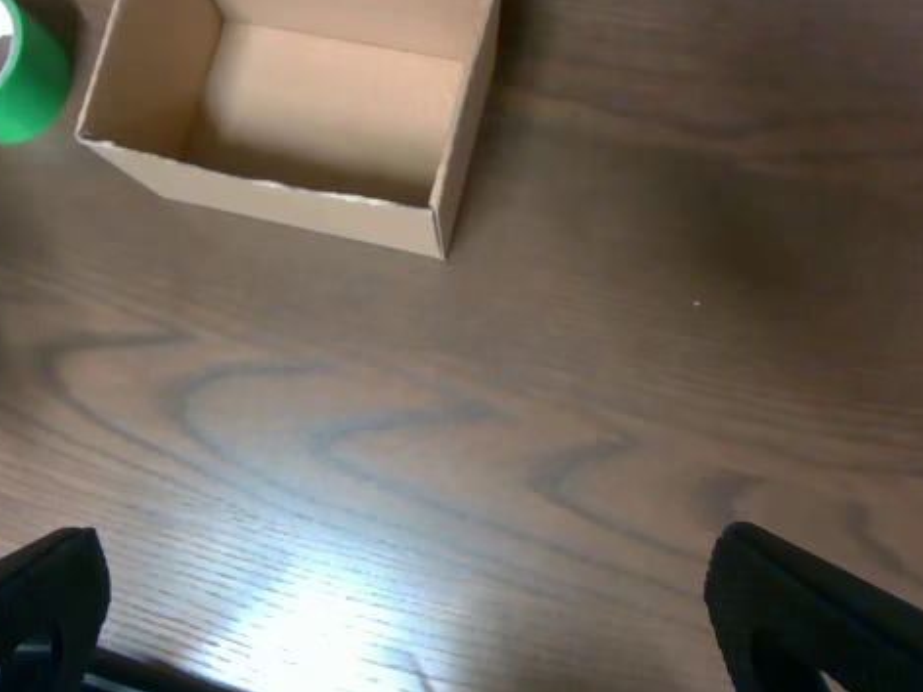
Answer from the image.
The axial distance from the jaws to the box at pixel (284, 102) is 15 inches.
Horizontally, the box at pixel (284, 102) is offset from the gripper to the left.
